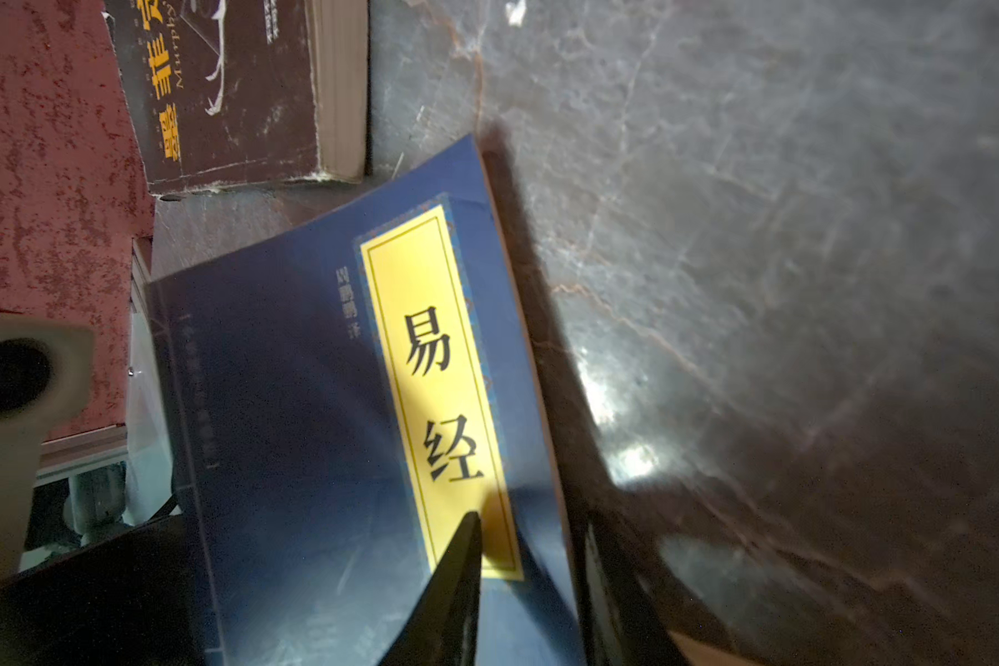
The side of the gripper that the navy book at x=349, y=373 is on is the left.
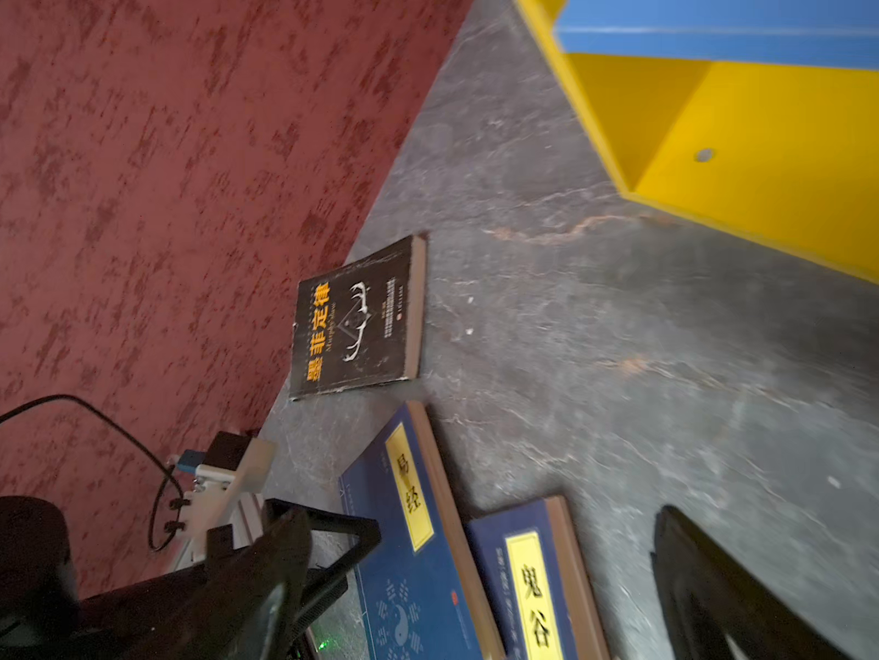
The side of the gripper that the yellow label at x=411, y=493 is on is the left.
